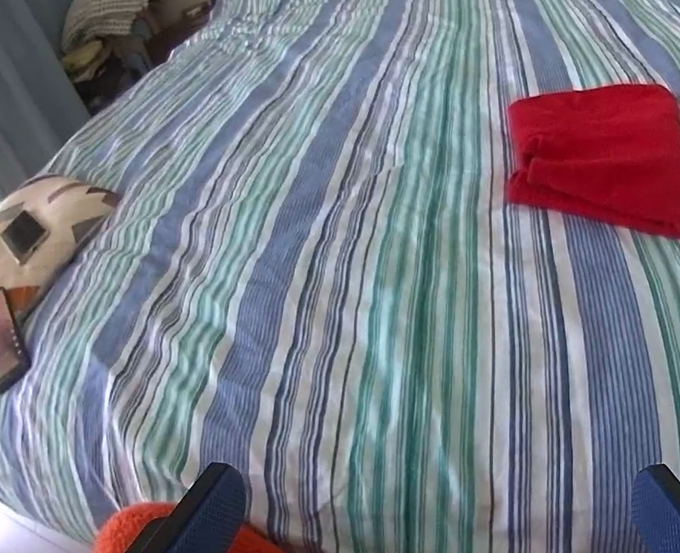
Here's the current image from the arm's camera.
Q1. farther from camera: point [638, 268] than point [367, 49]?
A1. No

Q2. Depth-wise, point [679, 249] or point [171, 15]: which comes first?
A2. Point [679, 249]

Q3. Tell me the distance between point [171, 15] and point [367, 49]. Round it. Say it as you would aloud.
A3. Sixty-eight inches

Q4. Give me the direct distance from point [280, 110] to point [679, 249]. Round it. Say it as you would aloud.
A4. Twenty-five inches

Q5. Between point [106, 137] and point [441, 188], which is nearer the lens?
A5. Point [441, 188]

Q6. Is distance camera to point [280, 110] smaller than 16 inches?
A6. No

